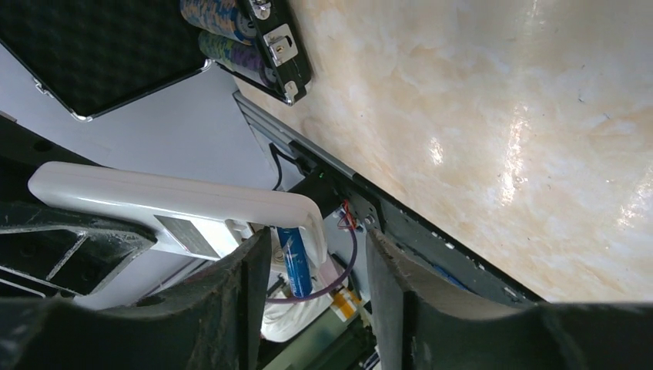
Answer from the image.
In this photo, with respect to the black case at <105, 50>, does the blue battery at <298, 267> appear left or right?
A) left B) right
B
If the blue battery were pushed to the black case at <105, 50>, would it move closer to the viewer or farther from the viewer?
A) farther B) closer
A
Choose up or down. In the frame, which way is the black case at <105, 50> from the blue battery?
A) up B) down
A
